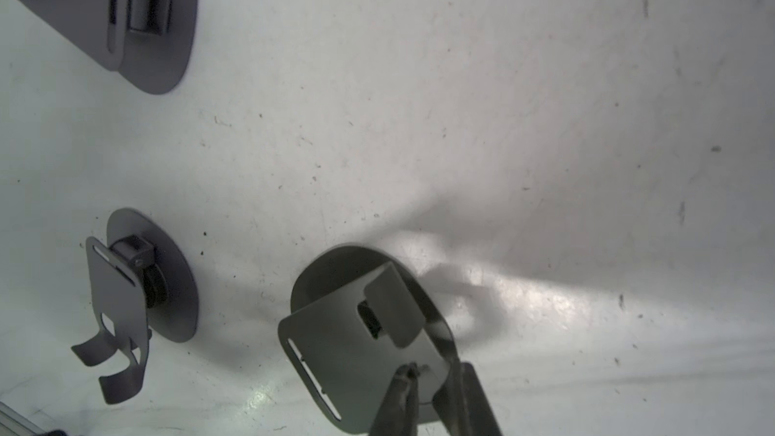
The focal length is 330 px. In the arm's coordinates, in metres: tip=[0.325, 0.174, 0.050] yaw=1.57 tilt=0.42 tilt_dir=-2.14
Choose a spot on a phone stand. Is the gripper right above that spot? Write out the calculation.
Phone stand: pixel (343, 350)
Going straight down, the gripper lands at: (467, 313)
Offset right in the image ~ -0.043 m
Offset up in the image ~ -0.012 m
Image right, in the arm's axes = (cos(yaw), sin(yaw)) = (cos(1.57), sin(1.57)) = (0.001, 1.000)
Image up, in the arm's axes = (-sin(yaw), cos(yaw)) = (-1.000, 0.001)
Move = offset right * image right + offset up * image up = -0.043 * (0.001, 1.000) + (-0.012) * (-1.000, 0.001) = (0.012, -0.043) m
New position = tip + move = (0.325, 0.174) + (0.012, -0.043) = (0.337, 0.131) m
Length of the move = sqrt(0.012**2 + (-0.043)**2) = 0.045 m
Lined up (within 0.02 m)? 0.045 >= 0.02, so no
